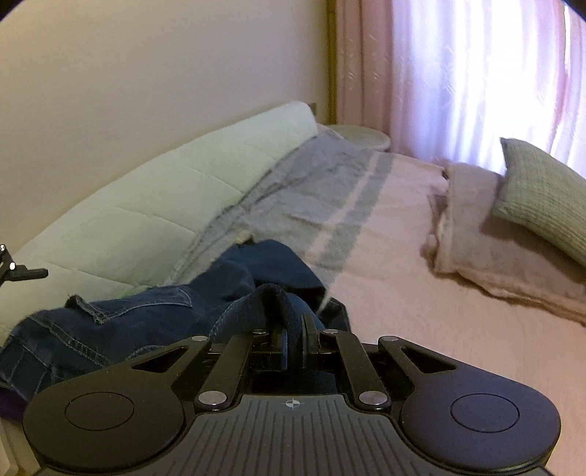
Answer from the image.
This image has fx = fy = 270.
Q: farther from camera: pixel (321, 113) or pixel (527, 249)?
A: pixel (321, 113)
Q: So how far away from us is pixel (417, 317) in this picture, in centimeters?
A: 54
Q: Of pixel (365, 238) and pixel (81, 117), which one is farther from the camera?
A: pixel (365, 238)
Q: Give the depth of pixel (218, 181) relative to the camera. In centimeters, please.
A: 77
